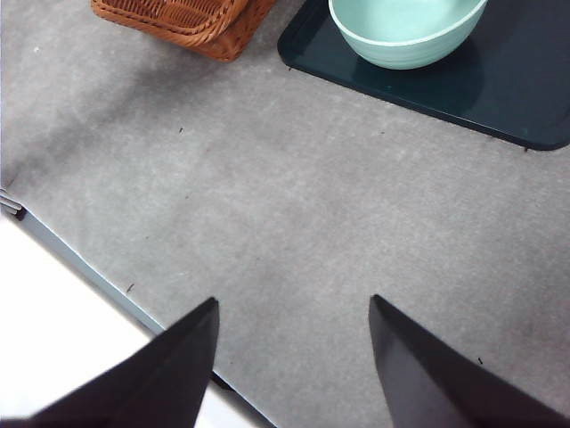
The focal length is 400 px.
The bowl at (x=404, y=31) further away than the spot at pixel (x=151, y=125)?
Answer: Nope
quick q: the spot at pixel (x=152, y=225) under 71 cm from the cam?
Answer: Yep
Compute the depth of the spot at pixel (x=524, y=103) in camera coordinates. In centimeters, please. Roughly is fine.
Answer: 30
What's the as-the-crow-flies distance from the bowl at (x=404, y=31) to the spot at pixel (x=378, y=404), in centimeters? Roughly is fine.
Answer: 30
